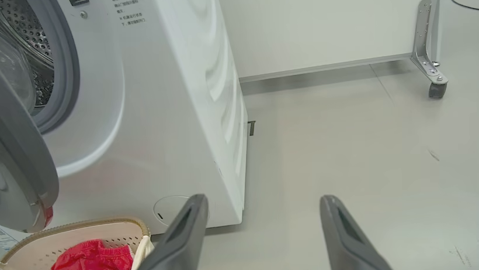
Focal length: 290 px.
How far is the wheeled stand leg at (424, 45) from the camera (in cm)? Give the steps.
Physical size ≈ 25.0 cm
Edges: (418, 13), (435, 98)
Size in pixels = √((435 - 418)² + (98 - 13)²) = 87 px
Distance = focal length × physical size / size in pixels = 290 × 25.0 / 87 = 83.3 cm
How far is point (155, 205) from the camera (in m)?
0.532
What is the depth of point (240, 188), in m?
0.610
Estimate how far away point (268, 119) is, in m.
0.897
